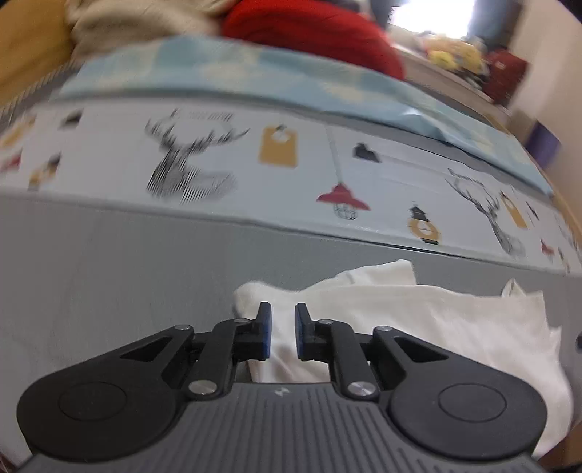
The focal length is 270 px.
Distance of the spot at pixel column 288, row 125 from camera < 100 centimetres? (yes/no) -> yes
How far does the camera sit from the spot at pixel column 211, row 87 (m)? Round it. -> Roughly 0.50 metres from the viewpoint.
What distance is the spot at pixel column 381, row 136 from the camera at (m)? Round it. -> Looks like 0.54 metres.
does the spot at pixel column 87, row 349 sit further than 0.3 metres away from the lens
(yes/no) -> no
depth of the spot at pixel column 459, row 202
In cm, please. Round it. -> Approximately 45 centimetres.
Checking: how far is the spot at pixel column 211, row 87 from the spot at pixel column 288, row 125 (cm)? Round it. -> Around 20 centimetres.
